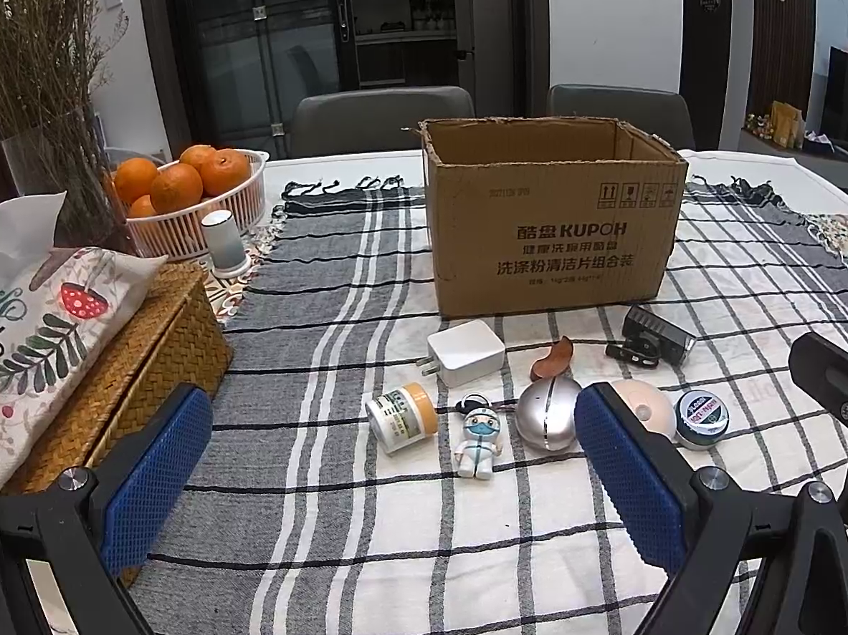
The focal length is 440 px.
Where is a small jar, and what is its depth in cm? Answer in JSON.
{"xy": [403, 416], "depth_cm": 27.8}
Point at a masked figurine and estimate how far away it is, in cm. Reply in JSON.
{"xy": [479, 448], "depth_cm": 27.0}
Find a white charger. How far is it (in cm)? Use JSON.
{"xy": [467, 351], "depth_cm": 34.4}
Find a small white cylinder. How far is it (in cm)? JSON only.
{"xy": [228, 254], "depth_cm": 49.4}
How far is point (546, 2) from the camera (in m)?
1.323
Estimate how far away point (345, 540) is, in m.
0.236
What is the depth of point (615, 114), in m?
0.828
